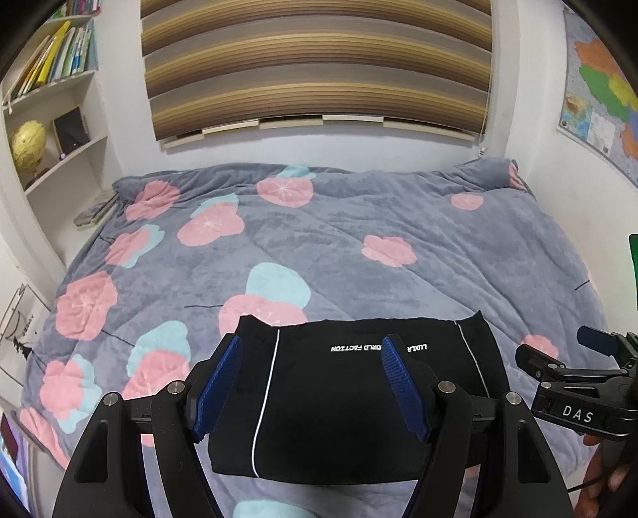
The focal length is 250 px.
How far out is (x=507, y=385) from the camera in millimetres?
317

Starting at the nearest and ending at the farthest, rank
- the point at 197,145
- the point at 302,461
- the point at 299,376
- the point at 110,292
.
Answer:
the point at 302,461 → the point at 299,376 → the point at 110,292 → the point at 197,145

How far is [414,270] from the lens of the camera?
0.63 m

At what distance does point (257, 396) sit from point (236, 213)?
618 mm

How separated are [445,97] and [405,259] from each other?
709mm

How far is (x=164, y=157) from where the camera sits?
2.929 ft

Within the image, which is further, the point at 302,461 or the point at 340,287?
the point at 340,287

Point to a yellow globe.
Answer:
(28,139)

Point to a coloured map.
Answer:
[597,84]

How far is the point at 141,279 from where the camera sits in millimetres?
610

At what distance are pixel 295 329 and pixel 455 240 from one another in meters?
0.56

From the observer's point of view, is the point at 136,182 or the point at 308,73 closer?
the point at 308,73

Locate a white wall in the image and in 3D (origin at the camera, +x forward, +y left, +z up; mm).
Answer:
(132, 152), at (836, 866, 576)

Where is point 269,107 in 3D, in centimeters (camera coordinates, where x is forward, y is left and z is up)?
(75.2, 16.3, 60.6)

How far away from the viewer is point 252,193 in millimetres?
893

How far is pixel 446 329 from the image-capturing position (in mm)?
482

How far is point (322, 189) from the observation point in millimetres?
889

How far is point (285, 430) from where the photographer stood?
355 mm

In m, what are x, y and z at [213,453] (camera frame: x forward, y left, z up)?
(0.307, 0.168, -0.303)

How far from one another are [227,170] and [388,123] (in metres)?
0.68
